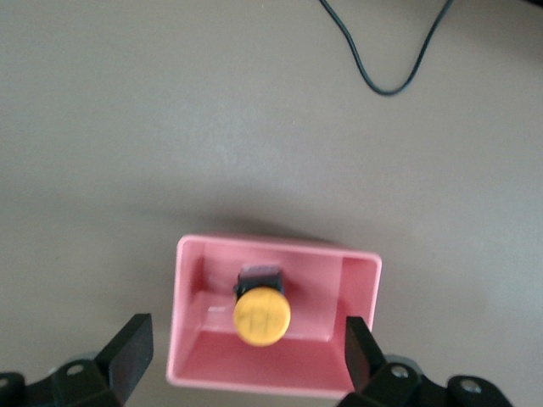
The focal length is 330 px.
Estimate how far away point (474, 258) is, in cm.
31.3
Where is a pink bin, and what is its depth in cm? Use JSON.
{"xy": [331, 281], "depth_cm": 30.5}
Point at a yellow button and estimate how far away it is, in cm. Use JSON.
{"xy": [263, 309], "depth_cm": 22.1}
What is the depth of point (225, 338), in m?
0.294
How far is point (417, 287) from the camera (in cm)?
31.3
